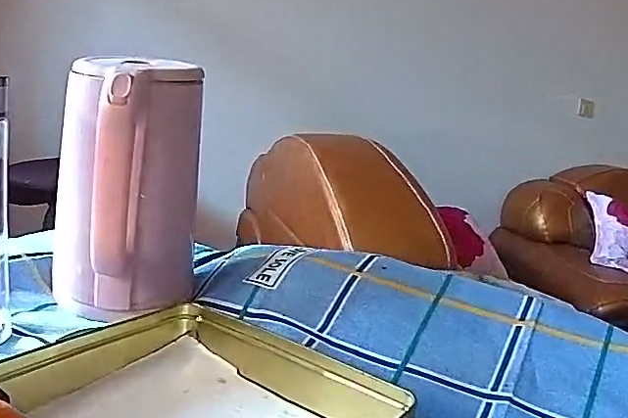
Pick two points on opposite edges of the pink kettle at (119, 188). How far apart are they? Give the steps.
Real span ≈ 12.2 cm
Edges: (59, 185), (196, 193)
Span in the image = √((196 − 59)² + (193 − 185)²) = 137 px
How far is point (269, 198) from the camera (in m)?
1.909
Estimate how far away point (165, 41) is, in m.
2.381
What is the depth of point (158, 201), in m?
0.502
